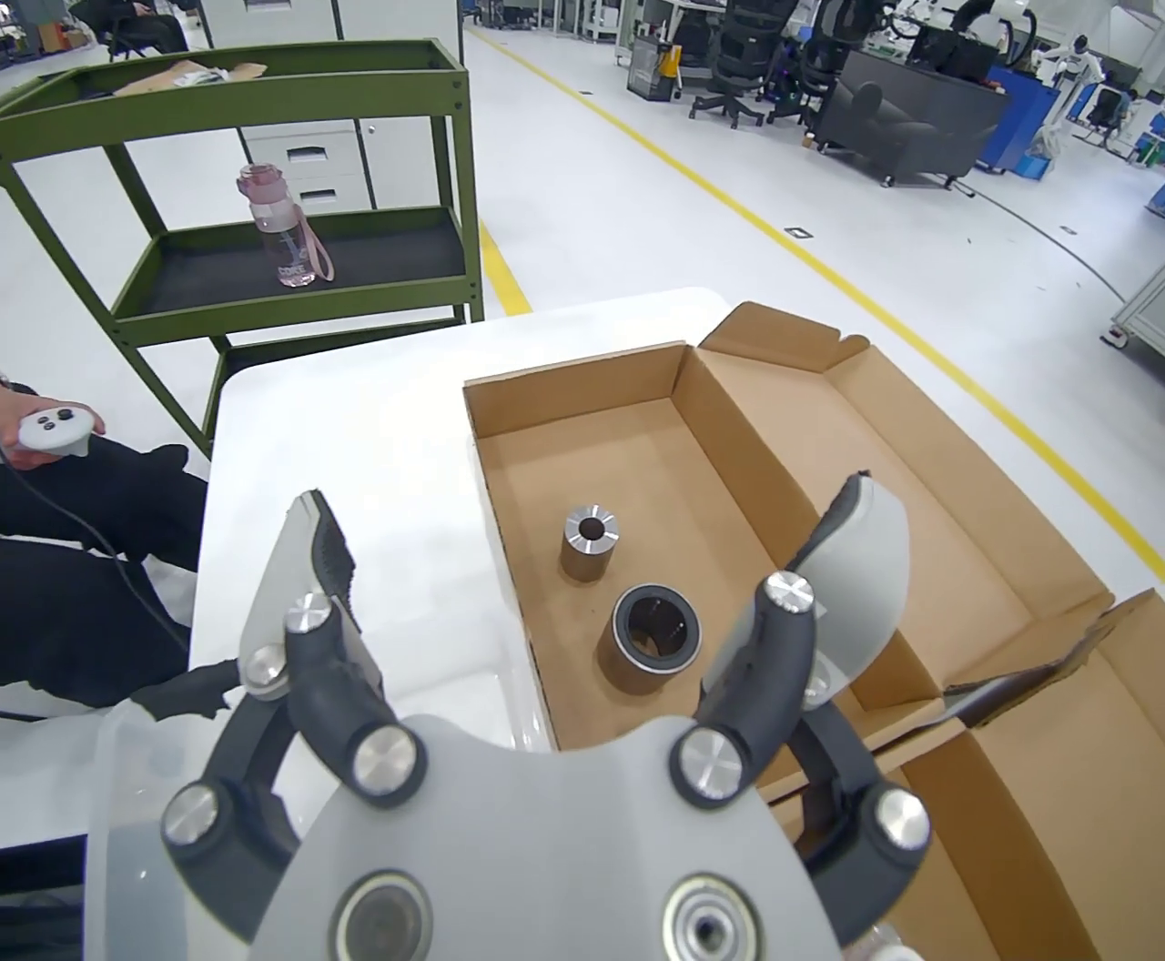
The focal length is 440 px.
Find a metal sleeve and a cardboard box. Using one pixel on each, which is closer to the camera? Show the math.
Metal sleeve: pixel (592, 543), depth ≈ 29.3 cm
Cardboard box: pixel (583, 390), depth ≈ 40.5 cm
Comparison: 29.3 < 40.5
Closer to the camera: metal sleeve
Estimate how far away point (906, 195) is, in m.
2.546
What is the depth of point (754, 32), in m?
2.763
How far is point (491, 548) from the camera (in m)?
0.348
